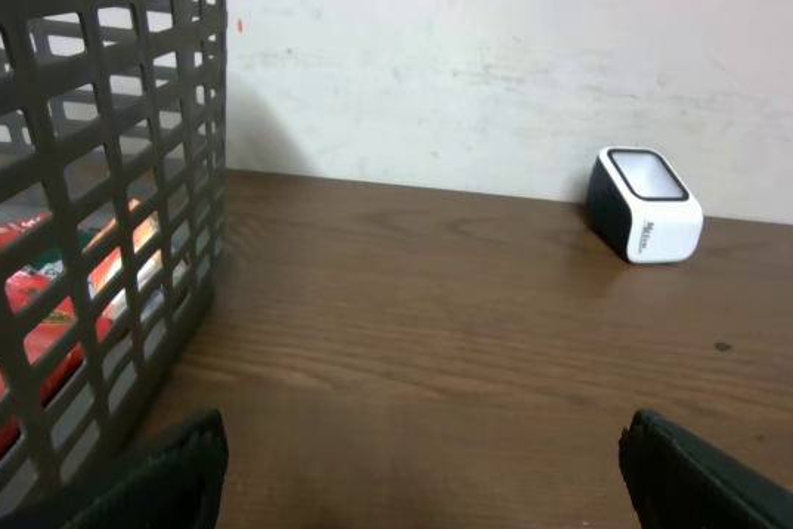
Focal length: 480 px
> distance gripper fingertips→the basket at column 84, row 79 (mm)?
183
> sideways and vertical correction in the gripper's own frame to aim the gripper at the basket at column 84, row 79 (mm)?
left: 126; up: 57
